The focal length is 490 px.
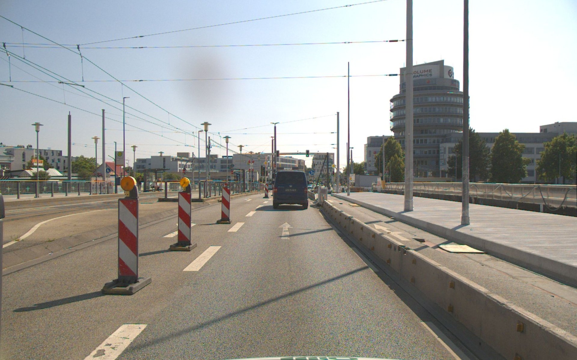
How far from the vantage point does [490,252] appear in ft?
36.6

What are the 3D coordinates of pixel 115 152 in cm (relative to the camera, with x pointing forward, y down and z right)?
(4280, -204, -1569)

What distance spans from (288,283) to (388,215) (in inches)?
641

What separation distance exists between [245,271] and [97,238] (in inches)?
210

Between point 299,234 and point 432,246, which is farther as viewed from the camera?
point 299,234

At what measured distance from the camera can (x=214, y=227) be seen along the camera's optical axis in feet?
49.8

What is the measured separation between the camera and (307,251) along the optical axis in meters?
10.4

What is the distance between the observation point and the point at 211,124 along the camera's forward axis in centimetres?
3057

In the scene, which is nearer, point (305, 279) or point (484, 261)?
point (305, 279)

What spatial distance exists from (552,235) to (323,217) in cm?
956

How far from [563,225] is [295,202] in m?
13.2

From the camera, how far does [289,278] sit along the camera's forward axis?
24.7 ft

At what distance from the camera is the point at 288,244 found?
11.5 m

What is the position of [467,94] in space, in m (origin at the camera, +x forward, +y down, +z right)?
(14.94, -2.42, 5.35)

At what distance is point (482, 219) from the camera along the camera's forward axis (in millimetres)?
16333

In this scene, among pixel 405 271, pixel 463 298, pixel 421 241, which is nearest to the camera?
pixel 463 298

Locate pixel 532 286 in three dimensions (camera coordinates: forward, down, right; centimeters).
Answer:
(717, 155, 354)

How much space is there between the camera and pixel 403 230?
15.3 metres

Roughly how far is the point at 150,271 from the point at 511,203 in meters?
20.3

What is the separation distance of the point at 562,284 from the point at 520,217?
32.0ft

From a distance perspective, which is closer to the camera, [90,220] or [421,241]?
[421,241]

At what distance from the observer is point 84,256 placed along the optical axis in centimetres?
928

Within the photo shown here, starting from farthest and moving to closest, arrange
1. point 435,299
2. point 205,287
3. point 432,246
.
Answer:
point 432,246
point 205,287
point 435,299
